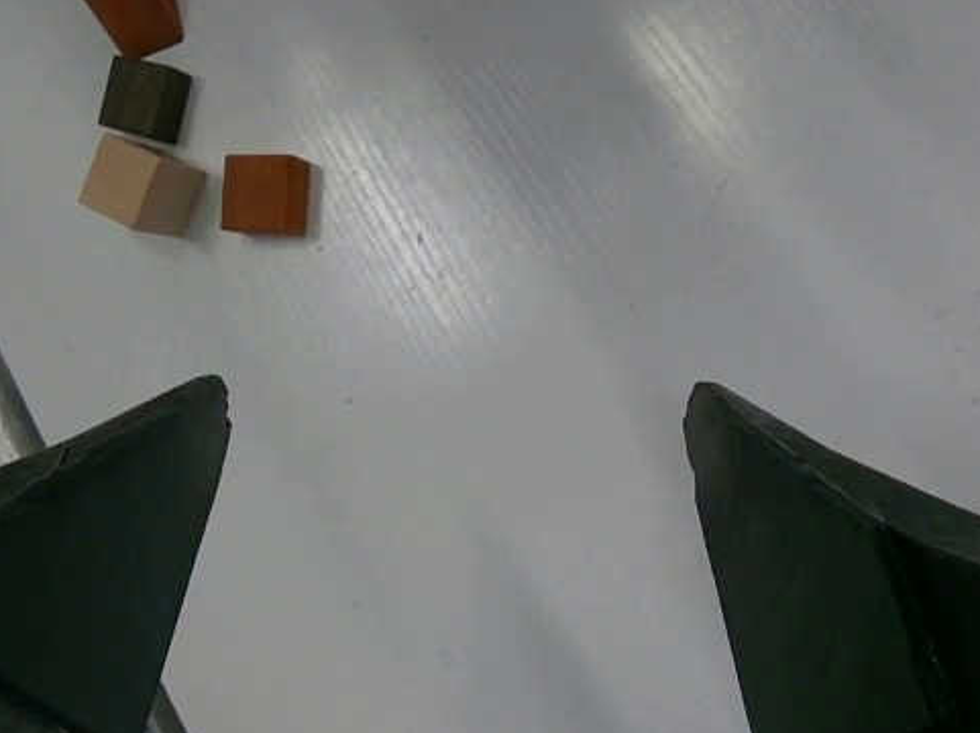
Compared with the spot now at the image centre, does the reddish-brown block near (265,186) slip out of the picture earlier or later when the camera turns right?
earlier
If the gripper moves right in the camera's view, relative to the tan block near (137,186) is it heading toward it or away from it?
away from it
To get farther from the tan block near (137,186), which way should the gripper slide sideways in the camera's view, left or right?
right
